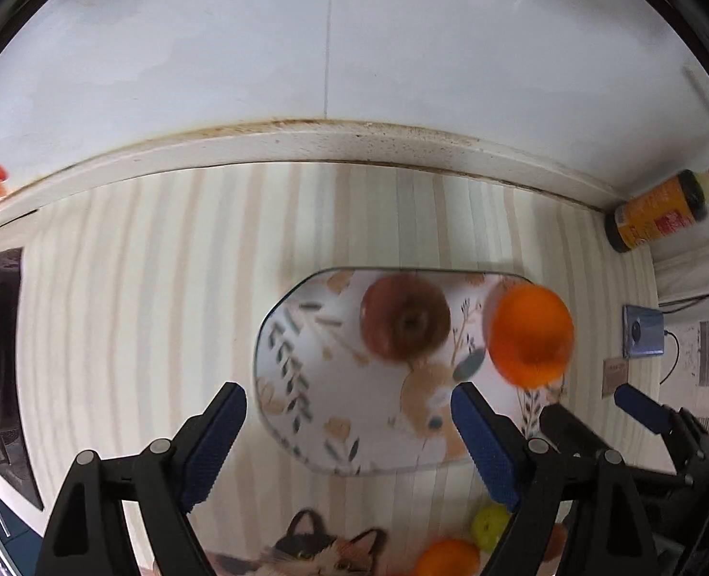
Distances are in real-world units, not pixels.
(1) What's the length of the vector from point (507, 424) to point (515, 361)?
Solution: 5.0 inches
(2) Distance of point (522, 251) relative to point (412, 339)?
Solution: 7.1 inches
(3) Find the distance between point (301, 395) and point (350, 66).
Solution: 9.8 inches
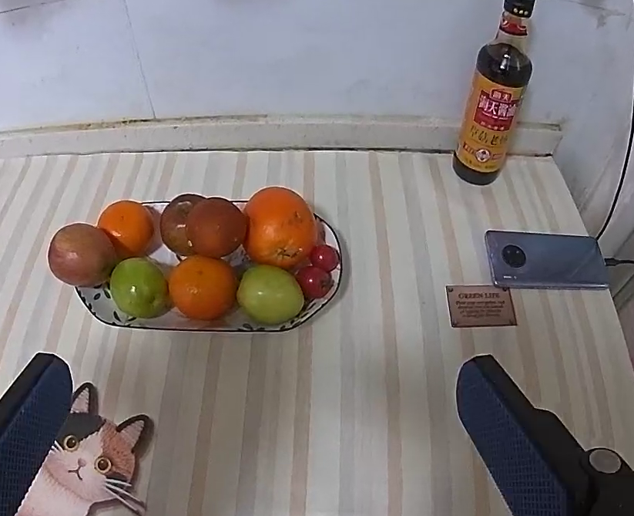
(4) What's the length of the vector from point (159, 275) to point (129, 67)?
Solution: 10.3 inches
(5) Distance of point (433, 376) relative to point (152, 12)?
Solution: 18.6 inches
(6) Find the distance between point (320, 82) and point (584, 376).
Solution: 17.4 inches
